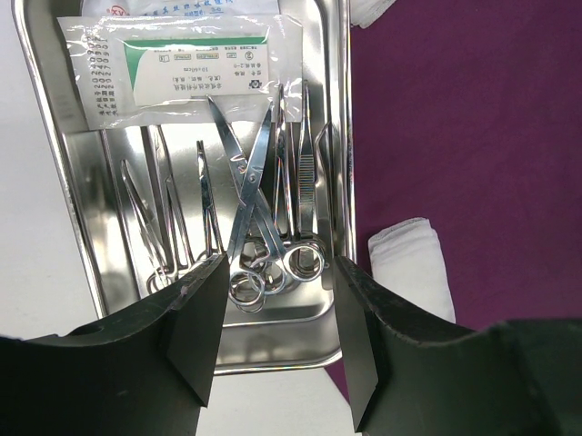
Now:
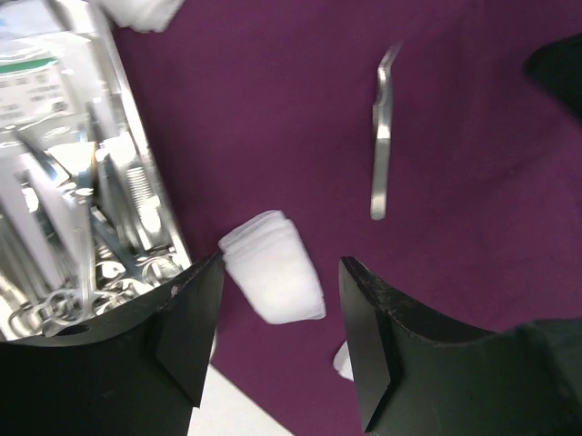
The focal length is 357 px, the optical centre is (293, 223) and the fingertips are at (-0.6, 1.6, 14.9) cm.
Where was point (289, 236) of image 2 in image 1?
[433, 246]
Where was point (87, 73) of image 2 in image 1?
[290, 56]
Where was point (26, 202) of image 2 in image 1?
[199, 170]
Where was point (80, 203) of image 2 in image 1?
[248, 180]
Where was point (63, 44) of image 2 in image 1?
[277, 25]
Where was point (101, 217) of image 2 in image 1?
[263, 196]
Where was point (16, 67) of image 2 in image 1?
[230, 42]
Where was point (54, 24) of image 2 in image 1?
[275, 6]
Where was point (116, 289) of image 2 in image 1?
[257, 268]
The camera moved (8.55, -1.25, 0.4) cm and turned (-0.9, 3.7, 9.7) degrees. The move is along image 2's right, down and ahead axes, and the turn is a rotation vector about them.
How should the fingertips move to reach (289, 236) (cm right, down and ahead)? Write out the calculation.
In image 1: (433, 246)
Lens distortion: small
With the camera's turn undone = (433, 246) rotated by (0.9, -3.7, -9.7) degrees = (408, 219)
Disparity in x = 408 - 289 = 119 px
Pixels from centre = 408 - 293 = 115 px
Depth = (focal length * move right - pixels from centre * move ahead) / disparity = (357 * 8.55 - 115 * 0.4) / 119 = (3052.35 - 46) / 119 = 3006.35 / 119 = 25.3 cm
Right of the camera = (x - centre x) * depth / focal length = (289 - 293) * 25.3 / 357 = -0.3 cm
Down from the camera = (y - centre y) * depth / focal length = (236 - 223) * 25.3 / 357 = 0.9 cm
Offset = (right, down, depth) - fingertips = (-0.3, 0.9, 25.3) - (-0.6, 1.6, 14.9) = (0.3, -0.7, 10.4) cm
Between the fingers? no
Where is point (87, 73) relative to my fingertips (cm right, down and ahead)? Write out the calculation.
In image 1: (290, 56)
Lens distortion: small
With the camera's turn undone = (290, 56) rotated by (0.9, -3.7, -9.7) degrees = (238, 53)
Disparity in x = 238 - 87 = 151 px
Pixels from centre = 238 - 293 = -55 px
Depth = (focal length * move right - pixels from centre * move ahead) / disparity = (357 * 8.55 - (-55) * 0.4) / 151 = (3052.35 - (-22)) / 151 = 3074.35 / 151 = 20.4 cm
Right of the camera ~ -12.0 cm
Down from the camera ~ -8.7 cm
Offset = (right, down, depth) - fingertips = (-12.0, -8.7, 20.4) - (-0.6, 1.6, 14.9) = (-11.4, -10.3, 5.5) cm
Between the fingers? no
